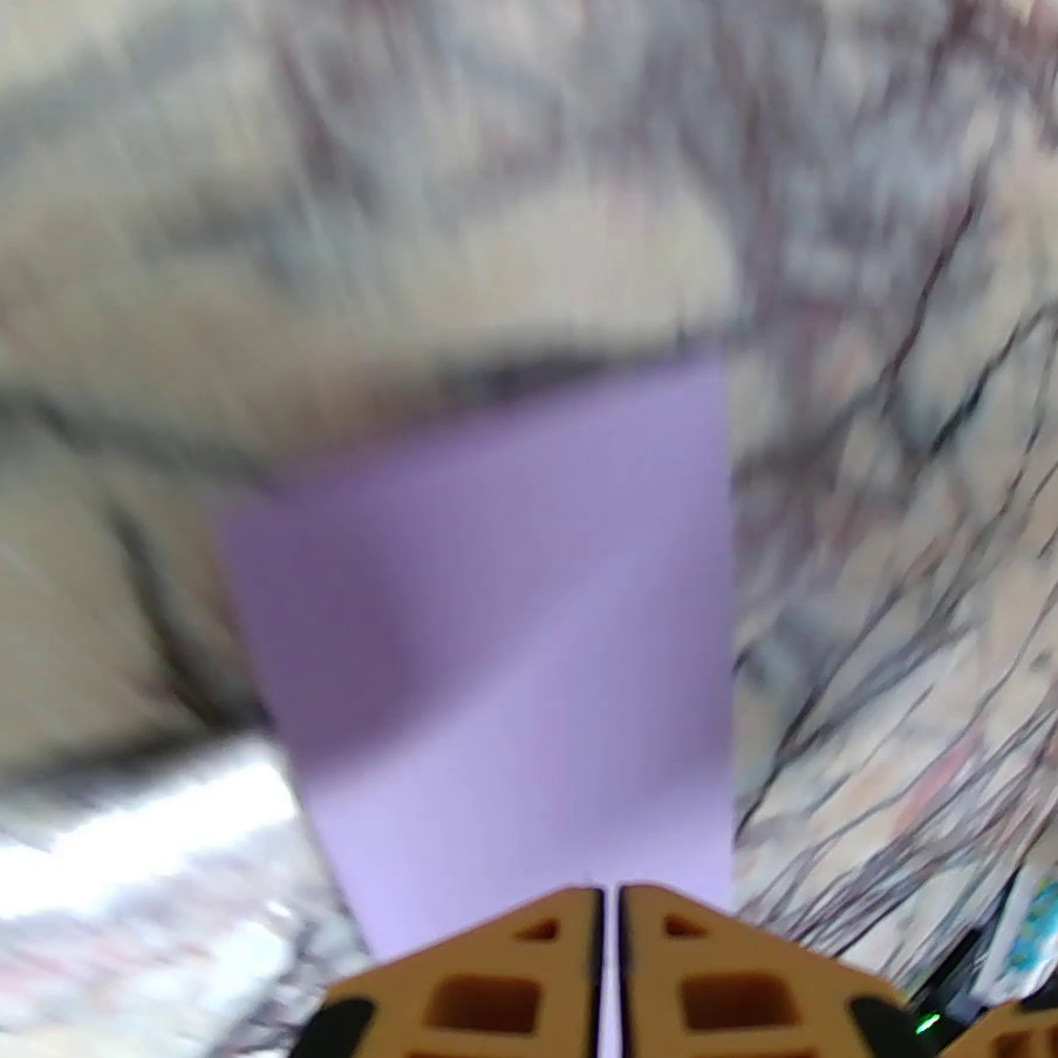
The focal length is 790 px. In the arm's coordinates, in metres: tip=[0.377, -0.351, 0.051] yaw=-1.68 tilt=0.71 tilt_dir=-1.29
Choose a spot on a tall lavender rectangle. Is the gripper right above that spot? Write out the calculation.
Tall lavender rectangle: pixel (520, 632)
Going straight down, the gripper lands at: (414, 761)
Gap right in the picture ≈ 0.021 m
Gap up in the picture ≈ 0.019 m
Picture right, in the arm's axes = (cos(yaw), sin(yaw)) = (cos(-1.68), sin(-1.68)) = (-0.109, -0.994)
Picture up, in the arm's axes = (-sin(yaw), cos(yaw)) = (0.994, -0.109)
Move = gap right × picture right + gap up × picture up = 0.021 × (-0.109, -0.994) + 0.019 × (0.994, -0.109) = (0.017, -0.023) m
Target = tip + move = (0.377, -0.351) + (0.017, -0.023) = (0.394, -0.374) m
Distance to move = √(0.017² + (-0.023)²) = 0.029 m
Lined up (within 0.02 m)? 0.029 ≥ 0.02, so no
